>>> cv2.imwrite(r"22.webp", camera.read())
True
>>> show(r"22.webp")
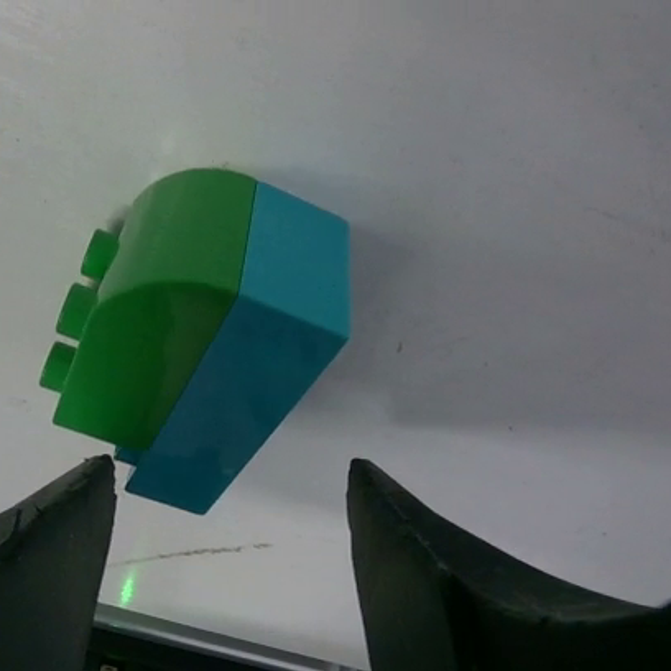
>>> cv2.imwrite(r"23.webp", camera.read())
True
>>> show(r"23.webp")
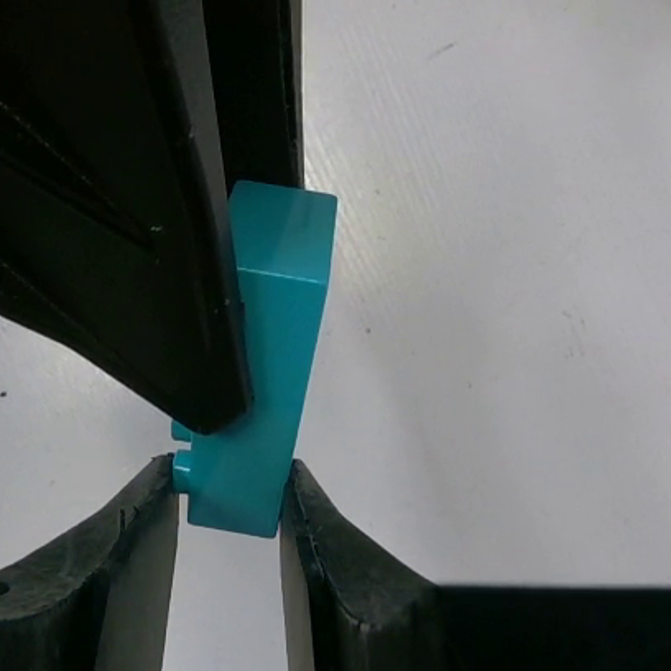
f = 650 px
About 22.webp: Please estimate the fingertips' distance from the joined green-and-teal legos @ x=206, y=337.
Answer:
I estimate 55 mm.
